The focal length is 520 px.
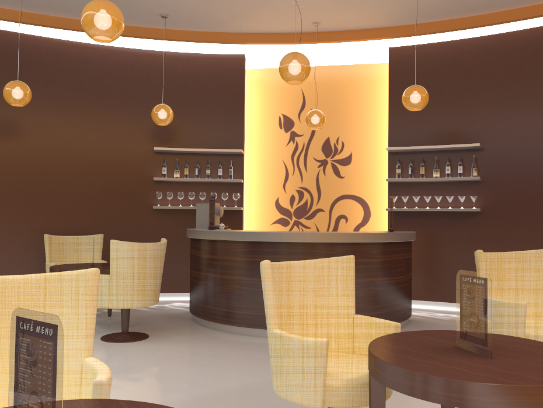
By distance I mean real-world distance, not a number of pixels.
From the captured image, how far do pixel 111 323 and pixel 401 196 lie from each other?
4311mm

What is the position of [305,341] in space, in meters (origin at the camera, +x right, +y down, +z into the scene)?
(0.16, 0.63, 2.40)

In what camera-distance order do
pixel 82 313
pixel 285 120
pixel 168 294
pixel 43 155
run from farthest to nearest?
pixel 285 120 > pixel 168 294 > pixel 43 155 > pixel 82 313

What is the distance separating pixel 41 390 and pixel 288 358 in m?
1.52

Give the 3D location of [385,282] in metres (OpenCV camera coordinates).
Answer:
(1.23, 0.85, 5.62)

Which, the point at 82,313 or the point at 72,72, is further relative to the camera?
the point at 72,72

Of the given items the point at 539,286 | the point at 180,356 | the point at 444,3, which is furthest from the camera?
the point at 444,3

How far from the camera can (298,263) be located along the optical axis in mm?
3001

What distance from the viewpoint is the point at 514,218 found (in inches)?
270

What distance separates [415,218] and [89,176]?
188 inches

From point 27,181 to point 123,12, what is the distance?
269cm

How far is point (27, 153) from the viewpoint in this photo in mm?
7277

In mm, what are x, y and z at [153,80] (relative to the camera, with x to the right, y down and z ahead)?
(-1807, -1879, 7926)

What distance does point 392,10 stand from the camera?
6.82 meters

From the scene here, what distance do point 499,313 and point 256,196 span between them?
5.51 m

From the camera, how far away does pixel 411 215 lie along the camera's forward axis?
7.47 metres

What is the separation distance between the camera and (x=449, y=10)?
6.78 m

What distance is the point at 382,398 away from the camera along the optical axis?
6.99 ft

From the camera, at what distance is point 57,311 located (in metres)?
2.08

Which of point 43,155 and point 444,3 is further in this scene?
point 43,155

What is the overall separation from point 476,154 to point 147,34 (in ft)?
16.3

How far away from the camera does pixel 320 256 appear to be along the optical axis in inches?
210
